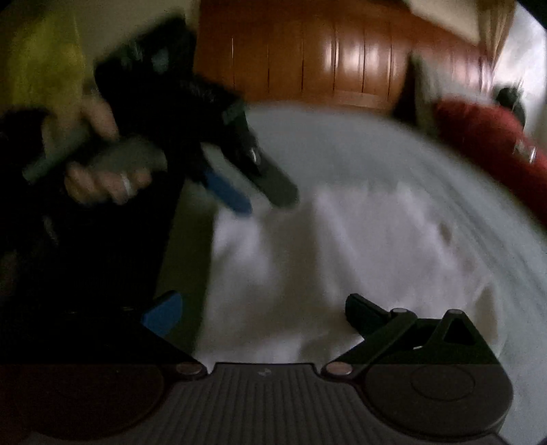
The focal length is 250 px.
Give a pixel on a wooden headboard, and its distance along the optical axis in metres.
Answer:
[325,58], 0.702 metres

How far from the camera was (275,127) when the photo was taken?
0.586 m

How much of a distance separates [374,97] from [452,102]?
0.301 metres

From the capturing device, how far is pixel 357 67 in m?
0.718

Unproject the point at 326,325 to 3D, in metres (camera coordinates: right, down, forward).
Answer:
(0.042, 0.061, 0.162)

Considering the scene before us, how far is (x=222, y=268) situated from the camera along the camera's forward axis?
211 mm

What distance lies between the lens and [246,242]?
9.28 inches

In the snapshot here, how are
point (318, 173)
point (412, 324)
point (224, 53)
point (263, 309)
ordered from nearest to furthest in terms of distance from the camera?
point (412, 324), point (263, 309), point (318, 173), point (224, 53)

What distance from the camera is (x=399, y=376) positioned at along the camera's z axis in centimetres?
4.8

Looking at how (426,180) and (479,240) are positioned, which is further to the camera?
(426,180)

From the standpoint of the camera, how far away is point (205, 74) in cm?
71.9

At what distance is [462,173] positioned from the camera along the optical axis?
455 millimetres

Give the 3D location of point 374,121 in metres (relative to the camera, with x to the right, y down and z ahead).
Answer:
(0.365, -0.375, 0.723)

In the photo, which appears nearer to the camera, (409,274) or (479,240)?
(409,274)

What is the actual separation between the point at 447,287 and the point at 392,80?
0.873 metres

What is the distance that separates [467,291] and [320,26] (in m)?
0.885

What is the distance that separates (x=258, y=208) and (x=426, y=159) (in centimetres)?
46.7

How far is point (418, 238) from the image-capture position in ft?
0.892
